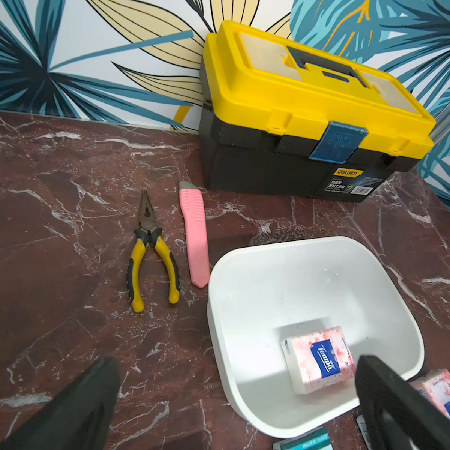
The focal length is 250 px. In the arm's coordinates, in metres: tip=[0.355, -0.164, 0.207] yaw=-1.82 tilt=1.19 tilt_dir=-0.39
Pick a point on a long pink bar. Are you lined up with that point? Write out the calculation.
Long pink bar: at (195, 233)
Going straight down, the gripper lands at: (167, 414)
Error right in the image ≈ 0.003 m
Error up in the image ≈ 0.187 m
Image right, in the arm's axes = (cos(yaw), sin(yaw)) = (cos(-1.82), sin(-1.82)) = (-0.247, -0.969)
Image up, in the arm's axes = (-sin(yaw), cos(yaw)) = (0.969, -0.247)
Move = error right × image right + error up × image up = 0.003 × (-0.247, -0.969) + 0.187 × (0.969, -0.247) = (0.180, -0.049) m
New position = tip + move = (0.355, -0.164) + (0.180, -0.049) = (0.535, -0.213) m
Length of the move = √(0.180² + (-0.049)²) = 0.187 m
Lined up (within 0.02 m)? 0.187 ≥ 0.02, so no
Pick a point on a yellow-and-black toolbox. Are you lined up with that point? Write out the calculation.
Yellow-and-black toolbox: at (310, 117)
Going straight down, the gripper lands at: (167, 414)
Error right in the image ≈ 0.107 m
Error up in the image ≈ 0.277 m
Image right, in the arm's axes = (cos(yaw), sin(yaw)) = (cos(-1.82), sin(-1.82)) = (-0.247, -0.969)
Image up, in the arm's axes = (-sin(yaw), cos(yaw)) = (0.969, -0.247)
Move = error right × image right + error up × image up = 0.107 × (-0.247, -0.969) + 0.277 × (0.969, -0.247) = (0.242, -0.172) m
New position = tip + move = (0.355, -0.164) + (0.242, -0.172) = (0.597, -0.336) m
Length of the move = √(0.242² + (-0.172)²) = 0.297 m
Lined up (within 0.02 m)? 0.297 ≥ 0.02, so no
